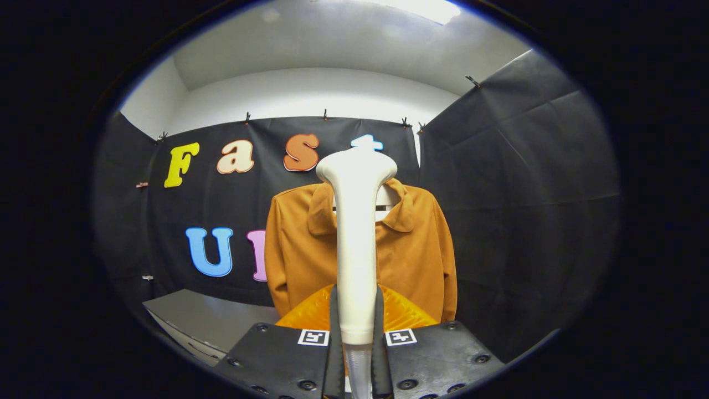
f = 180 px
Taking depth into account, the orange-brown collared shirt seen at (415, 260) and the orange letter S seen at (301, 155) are 34.2 in apart.
